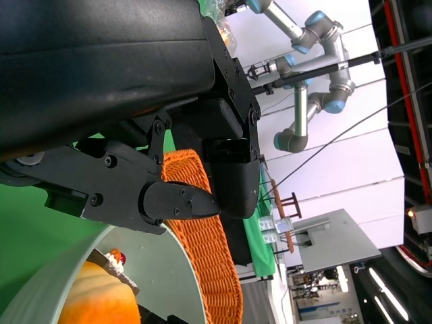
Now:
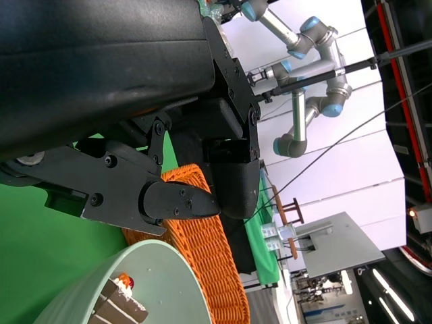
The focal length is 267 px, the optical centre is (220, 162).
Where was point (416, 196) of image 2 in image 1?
[415, 196]
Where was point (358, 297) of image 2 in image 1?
[353, 295]
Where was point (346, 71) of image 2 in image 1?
[349, 65]
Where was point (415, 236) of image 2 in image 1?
[412, 236]
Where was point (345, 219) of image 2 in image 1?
[343, 216]
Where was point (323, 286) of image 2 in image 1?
[319, 283]
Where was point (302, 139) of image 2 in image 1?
[303, 134]
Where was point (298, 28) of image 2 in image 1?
[302, 21]
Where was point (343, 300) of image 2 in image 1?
[338, 297]
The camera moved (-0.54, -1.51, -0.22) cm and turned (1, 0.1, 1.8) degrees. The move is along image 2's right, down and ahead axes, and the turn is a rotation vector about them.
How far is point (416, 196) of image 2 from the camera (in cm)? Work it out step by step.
Same point in image 1: (415, 196)
Lens distortion: small
Corrected for the turn = (415, 196) rotated by (-1, -0.1, -1.8) degrees = (416, 195)
Shift in y = 195 - 196 = -1 px, too small to triangulate
Estimated depth ≈ 403.2 cm
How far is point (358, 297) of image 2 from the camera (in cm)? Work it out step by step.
Same point in image 1: (353, 295)
Lens distortion: small
Corrected for the turn = (353, 295) rotated by (-1, -0.1, -1.8) degrees = (358, 296)
Shift in y = 296 - 297 = -1 px, too small to triangulate
Estimated depth ≈ 439.2 cm
